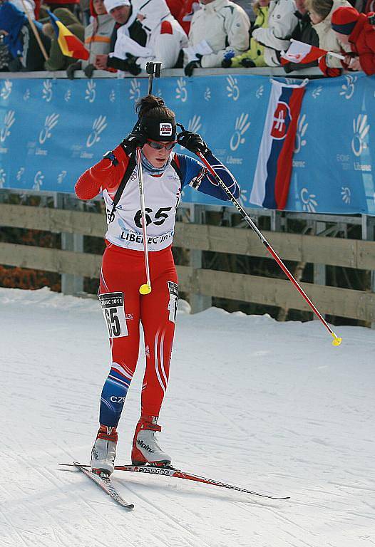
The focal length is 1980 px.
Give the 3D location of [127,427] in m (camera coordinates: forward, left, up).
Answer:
(11.55, 0.35, -0.90)

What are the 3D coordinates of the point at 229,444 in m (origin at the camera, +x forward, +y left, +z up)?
(10.80, -0.23, -0.93)

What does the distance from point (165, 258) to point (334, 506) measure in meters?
1.72

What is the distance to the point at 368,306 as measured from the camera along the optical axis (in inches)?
620

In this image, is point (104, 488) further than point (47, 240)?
No

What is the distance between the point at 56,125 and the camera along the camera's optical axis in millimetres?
21250

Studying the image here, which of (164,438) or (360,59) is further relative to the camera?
(360,59)

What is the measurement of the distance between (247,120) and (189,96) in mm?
1201

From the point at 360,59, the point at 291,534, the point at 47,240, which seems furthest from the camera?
the point at 47,240

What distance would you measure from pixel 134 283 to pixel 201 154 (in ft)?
2.70

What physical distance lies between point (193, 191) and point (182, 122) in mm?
658

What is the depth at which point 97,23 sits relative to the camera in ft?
67.6

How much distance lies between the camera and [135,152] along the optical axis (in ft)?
30.6

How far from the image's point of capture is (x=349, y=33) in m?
15.0

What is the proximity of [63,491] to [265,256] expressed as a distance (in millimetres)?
8837

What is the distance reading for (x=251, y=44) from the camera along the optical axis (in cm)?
1750

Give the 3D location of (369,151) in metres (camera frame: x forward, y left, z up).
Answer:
(15.16, -1.40, 0.94)

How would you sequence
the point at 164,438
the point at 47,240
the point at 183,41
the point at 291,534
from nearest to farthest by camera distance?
the point at 291,534 < the point at 164,438 < the point at 183,41 < the point at 47,240

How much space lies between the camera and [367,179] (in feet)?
50.0

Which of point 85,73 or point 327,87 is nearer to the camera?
point 327,87

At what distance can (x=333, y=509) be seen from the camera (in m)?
8.55

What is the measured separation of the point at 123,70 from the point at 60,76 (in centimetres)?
201

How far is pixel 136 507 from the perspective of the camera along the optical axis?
28.1ft
